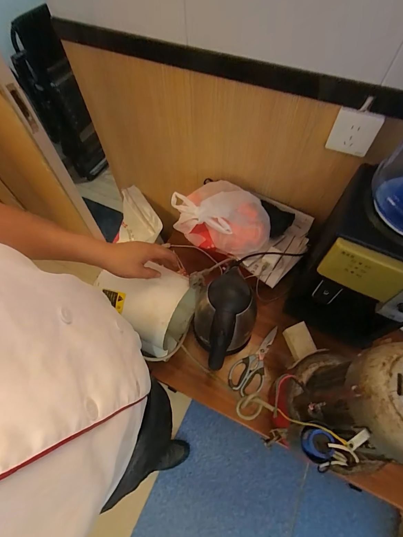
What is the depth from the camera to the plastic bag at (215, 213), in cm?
74.2
